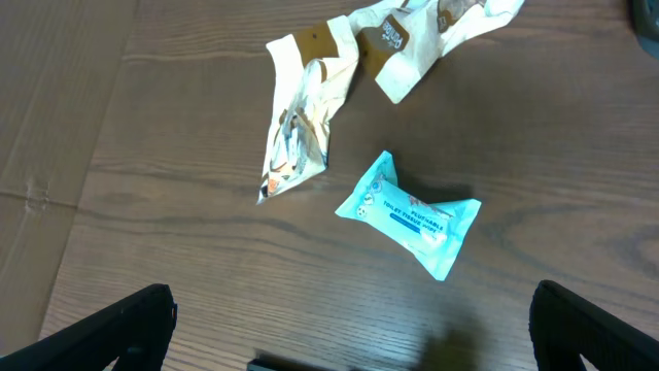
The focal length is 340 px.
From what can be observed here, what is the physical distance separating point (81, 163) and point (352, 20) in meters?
0.461

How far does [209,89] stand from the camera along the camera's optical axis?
489mm

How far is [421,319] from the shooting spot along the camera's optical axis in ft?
1.106

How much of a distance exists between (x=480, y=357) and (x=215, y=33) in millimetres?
547

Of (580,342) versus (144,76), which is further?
(144,76)

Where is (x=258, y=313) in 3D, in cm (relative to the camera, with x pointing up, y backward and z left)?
(-14.9, -38.9, 8.5)

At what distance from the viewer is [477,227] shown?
34.1 centimetres

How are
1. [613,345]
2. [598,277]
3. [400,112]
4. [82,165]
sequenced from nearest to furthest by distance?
1. [613,345]
2. [598,277]
3. [400,112]
4. [82,165]

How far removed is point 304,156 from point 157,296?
28.8 centimetres

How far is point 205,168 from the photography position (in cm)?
45.8

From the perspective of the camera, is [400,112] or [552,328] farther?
[400,112]

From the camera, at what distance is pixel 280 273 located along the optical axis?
393 mm

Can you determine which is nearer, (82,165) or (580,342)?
(580,342)

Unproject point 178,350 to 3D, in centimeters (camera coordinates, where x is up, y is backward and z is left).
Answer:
(-20.3, -40.8, 18.9)

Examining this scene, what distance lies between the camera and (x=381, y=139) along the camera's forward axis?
393mm

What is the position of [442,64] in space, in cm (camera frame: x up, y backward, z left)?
(14.3, -39.2, -12.9)

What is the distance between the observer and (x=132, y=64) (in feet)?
1.806

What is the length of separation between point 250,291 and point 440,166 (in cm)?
26.2

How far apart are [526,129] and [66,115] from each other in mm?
615

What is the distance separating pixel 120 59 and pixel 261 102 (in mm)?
299

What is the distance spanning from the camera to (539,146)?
0.341 metres

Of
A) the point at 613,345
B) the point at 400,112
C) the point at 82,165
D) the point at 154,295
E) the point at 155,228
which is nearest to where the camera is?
the point at 613,345

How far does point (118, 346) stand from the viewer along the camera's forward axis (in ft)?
0.240
